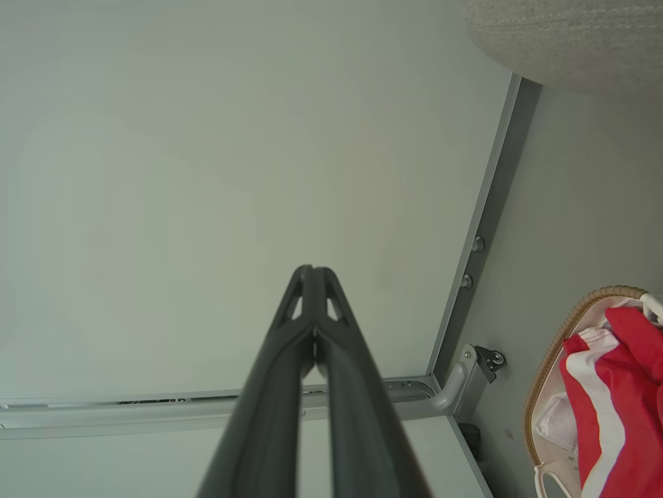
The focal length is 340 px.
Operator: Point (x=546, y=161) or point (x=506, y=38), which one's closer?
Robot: Point (x=506, y=38).
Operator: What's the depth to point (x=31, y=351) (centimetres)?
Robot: The camera is 69.6 cm from point (x=31, y=351).
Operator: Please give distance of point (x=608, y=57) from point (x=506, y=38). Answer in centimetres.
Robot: The distance is about 9.0 cm.
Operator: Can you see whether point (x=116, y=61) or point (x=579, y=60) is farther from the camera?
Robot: It would be point (x=116, y=61).
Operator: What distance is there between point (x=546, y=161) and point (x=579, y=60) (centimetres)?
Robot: 48.4 cm or so.
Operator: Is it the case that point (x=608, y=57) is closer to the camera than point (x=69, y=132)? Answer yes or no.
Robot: Yes.
